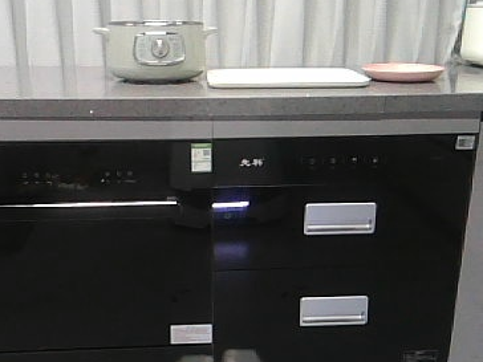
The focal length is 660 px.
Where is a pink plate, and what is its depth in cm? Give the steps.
Pixel: (404, 72)
Opposite edges: (364, 72), (442, 72)
Size in pixels = 442 - 364 = 78 px
Physical size: about 18.4 cm
Depth = focal length * physical size / size in pixels = 660 * 18.4 / 78 = 155.7 cm
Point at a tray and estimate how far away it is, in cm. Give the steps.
Pixel: (288, 78)
Opposite edges: (206, 78), (368, 78)
Size in pixels = 368 - 206 = 162 px
Physical size: about 38.4 cm
Depth = focal length * physical size / size in pixels = 660 * 38.4 / 162 = 156.4 cm
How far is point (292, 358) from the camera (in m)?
1.639
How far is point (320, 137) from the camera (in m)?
1.442
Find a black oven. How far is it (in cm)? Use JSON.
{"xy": [84, 261], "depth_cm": 150.1}
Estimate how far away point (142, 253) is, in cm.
150.6
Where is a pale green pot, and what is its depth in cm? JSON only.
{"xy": [155, 51], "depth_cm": 152.5}
